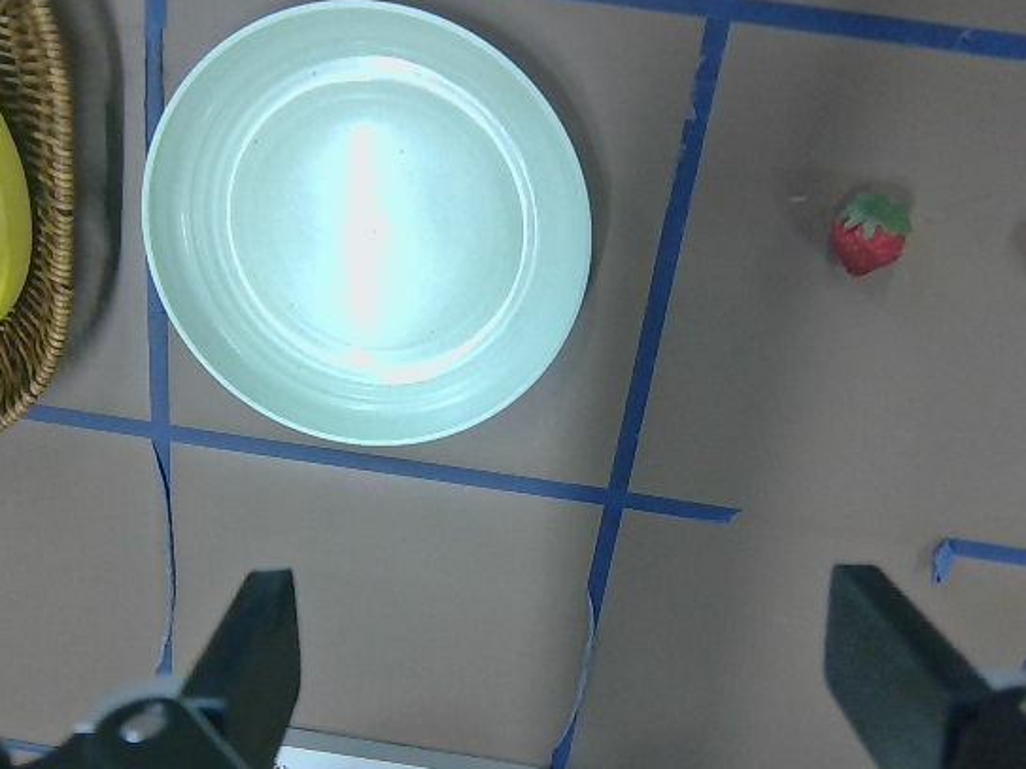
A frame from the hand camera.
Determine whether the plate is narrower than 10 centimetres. No
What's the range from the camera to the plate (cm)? 39.7 centimetres
